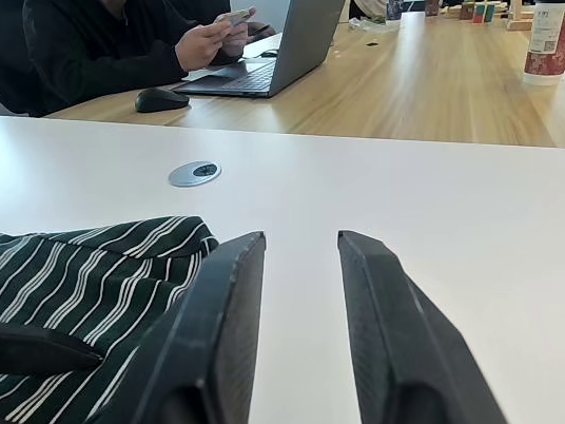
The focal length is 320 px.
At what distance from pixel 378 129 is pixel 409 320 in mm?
423

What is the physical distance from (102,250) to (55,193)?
18.1cm

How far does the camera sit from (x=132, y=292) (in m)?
0.219

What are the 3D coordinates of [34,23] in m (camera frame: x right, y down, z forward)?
(-0.589, -0.445, 0.799)

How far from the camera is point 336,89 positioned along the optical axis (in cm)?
63.8

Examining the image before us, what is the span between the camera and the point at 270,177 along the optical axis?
353 mm

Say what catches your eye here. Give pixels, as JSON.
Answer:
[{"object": "wooden table", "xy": [458, 83]}]

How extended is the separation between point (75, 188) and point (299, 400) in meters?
0.355

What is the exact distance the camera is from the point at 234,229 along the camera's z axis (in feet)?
0.902

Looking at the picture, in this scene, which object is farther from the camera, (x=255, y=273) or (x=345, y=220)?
(x=345, y=220)

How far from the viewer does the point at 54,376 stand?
177 mm

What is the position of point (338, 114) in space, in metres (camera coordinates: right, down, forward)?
(0.089, -0.152, 0.510)

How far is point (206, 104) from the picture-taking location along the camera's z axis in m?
0.639

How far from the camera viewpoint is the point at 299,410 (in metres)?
0.149

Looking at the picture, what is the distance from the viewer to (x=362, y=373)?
6.7 centimetres

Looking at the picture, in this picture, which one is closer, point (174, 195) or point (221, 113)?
point (174, 195)

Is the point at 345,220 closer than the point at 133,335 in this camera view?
No

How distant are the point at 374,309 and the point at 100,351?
19.0cm
